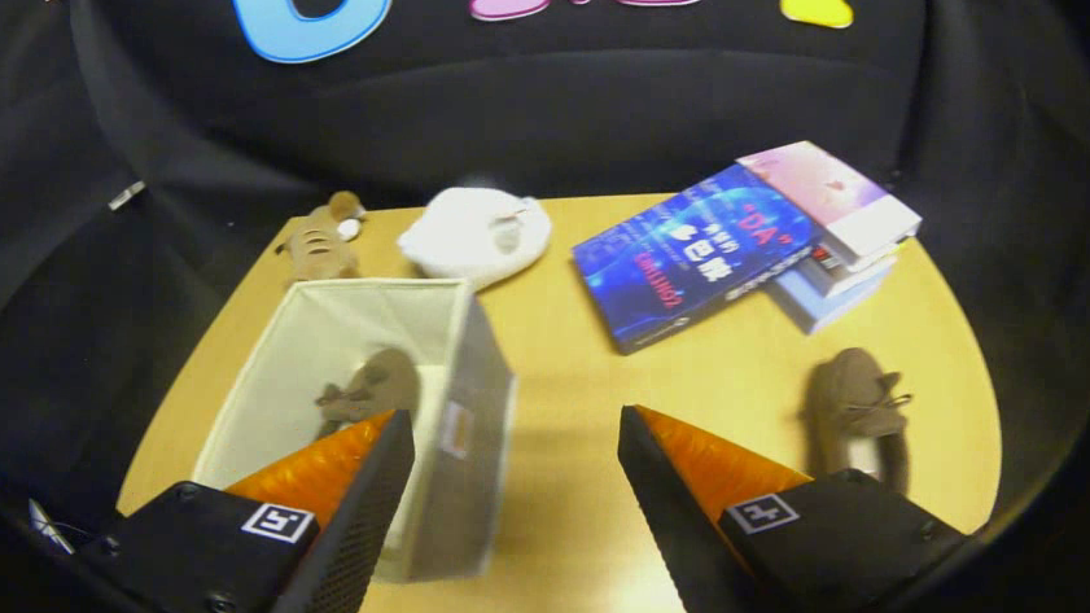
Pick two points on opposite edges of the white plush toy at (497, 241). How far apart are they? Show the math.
Real size: about 16.7 cm
Edges: (415, 221), (542, 253)
Apparent size = sqrt((542 - 415)^2 + (253 - 221)^2) = 131 px
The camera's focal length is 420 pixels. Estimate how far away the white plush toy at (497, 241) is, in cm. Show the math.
Distance from the camera = focal length * real size / apparent size = 420 * 16.7 / 131 = 53.5 cm
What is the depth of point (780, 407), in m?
0.345
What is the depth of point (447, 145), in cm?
74.7
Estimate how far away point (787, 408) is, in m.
0.341
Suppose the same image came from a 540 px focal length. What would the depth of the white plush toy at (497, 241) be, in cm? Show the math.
Distance from the camera = focal length * real size / apparent size = 540 * 16.7 / 131 = 68.8 cm
